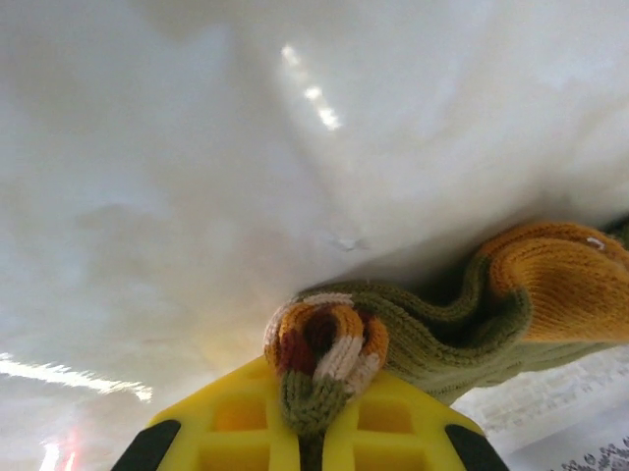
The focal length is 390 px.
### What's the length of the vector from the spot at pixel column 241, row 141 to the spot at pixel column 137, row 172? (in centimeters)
1.4 cm

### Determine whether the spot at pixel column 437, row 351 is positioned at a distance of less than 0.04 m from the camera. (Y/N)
N

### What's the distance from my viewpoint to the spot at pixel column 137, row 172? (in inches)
Around 2.0 in.

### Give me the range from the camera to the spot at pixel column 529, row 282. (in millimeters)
Roughly 91 mm.

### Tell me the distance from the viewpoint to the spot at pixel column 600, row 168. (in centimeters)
About 8.5 cm from the camera.

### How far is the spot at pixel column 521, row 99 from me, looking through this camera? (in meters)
Somewhere near 0.063 m.

